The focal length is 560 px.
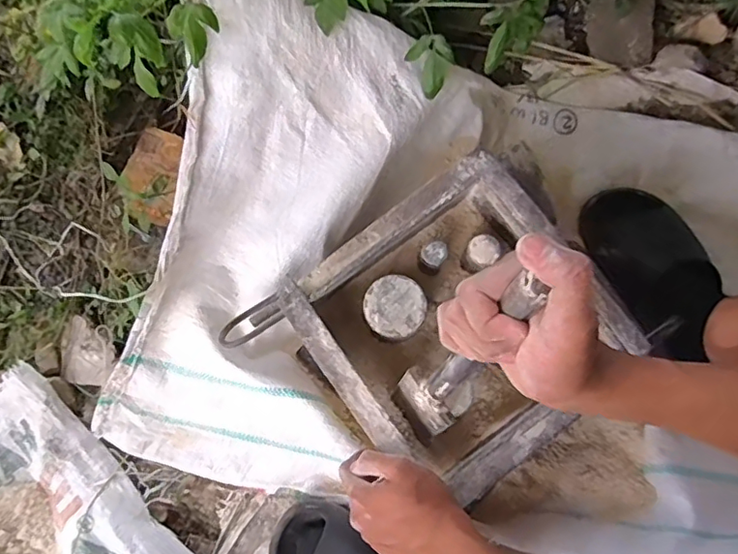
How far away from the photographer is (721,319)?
53.0 centimetres

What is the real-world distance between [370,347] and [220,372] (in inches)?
6.51

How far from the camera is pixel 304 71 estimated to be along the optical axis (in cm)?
55.1

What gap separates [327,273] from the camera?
20.43 inches

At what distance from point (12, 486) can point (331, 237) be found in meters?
0.45

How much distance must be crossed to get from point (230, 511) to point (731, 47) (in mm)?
798

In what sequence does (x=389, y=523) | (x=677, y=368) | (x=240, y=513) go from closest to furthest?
(x=677, y=368) → (x=389, y=523) → (x=240, y=513)

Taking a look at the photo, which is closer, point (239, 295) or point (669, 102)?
point (239, 295)

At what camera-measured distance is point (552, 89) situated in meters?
0.70

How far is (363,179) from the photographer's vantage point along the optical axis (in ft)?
1.94

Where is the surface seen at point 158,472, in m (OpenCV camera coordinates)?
(-0.230, 0.212, 0.596)

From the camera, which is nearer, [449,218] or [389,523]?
[389,523]

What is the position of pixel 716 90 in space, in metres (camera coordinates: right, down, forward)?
(0.414, -0.223, 0.684)

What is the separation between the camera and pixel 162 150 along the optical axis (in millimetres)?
654

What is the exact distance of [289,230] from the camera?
593 mm

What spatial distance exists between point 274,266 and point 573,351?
0.38 meters

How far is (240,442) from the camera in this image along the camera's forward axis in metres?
0.59

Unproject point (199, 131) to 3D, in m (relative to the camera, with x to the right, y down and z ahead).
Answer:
(-0.170, -0.146, 0.552)

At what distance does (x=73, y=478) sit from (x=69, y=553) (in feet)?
0.24

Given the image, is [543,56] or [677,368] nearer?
[677,368]

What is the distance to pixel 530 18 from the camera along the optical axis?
53.1cm

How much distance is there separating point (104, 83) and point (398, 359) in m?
0.45

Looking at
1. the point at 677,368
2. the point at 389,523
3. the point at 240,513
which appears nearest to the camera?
the point at 677,368
